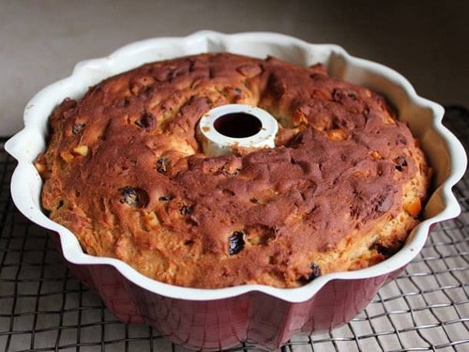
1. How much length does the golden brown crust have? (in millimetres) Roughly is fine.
About 213 mm.
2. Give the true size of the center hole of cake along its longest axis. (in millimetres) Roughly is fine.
It comes to about 29 mm.
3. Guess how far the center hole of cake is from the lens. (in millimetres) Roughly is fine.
Close to 538 mm.
